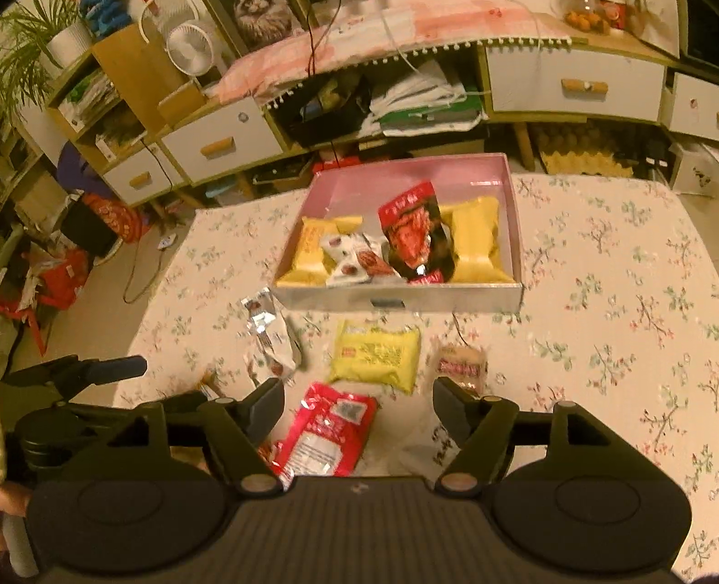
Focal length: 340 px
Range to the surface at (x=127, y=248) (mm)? about 1351 mm
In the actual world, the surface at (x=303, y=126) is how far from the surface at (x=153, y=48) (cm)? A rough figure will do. about 58 cm
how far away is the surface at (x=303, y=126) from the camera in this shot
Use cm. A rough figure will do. about 78 cm
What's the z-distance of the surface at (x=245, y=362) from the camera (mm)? about 347 mm
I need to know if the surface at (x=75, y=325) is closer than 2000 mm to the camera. yes
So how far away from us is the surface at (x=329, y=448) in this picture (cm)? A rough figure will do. about 26 cm
